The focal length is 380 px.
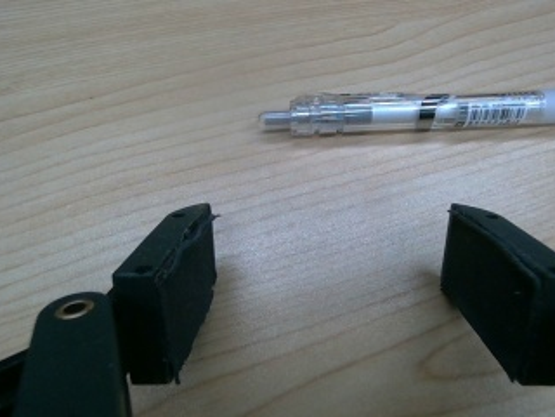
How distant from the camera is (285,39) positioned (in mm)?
159

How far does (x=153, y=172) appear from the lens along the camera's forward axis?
0.127 meters

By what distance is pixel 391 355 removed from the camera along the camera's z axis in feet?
0.312

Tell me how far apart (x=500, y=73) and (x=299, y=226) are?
0.105 m

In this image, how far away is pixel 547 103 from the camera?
12.3cm

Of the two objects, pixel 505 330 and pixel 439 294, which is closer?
pixel 505 330

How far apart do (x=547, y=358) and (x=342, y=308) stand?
0.158ft

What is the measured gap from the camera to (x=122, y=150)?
0.132m

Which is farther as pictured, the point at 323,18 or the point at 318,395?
the point at 323,18

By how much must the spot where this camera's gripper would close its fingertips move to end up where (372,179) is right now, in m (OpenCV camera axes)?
(0.016, -0.017, 0.009)

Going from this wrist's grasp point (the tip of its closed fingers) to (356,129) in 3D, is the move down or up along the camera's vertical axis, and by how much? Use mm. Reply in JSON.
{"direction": "up", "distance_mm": 35}

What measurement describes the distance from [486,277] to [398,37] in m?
0.121

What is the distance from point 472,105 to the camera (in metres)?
0.123

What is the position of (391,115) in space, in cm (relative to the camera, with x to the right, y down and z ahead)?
(3.8, -3.1, 12.4)

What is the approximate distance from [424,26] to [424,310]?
4.91 inches

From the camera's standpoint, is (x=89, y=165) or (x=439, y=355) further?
(x=89, y=165)

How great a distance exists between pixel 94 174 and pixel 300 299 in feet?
0.262

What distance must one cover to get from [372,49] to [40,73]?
5.27 inches

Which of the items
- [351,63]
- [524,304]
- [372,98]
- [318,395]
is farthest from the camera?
[351,63]

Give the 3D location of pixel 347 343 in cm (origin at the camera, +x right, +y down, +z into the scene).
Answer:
(1.8, 3.5, 9.7)

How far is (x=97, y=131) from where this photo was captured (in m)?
0.137

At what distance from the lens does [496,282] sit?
0.231ft

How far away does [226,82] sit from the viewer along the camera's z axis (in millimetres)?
147

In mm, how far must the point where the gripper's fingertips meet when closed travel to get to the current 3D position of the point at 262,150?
37

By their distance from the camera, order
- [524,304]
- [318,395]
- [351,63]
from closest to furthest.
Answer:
[524,304] < [318,395] < [351,63]

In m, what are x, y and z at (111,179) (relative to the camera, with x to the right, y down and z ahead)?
(-0.054, -0.009, 0.126)

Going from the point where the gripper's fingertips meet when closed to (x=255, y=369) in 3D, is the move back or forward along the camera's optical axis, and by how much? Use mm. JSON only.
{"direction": "back", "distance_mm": 18}
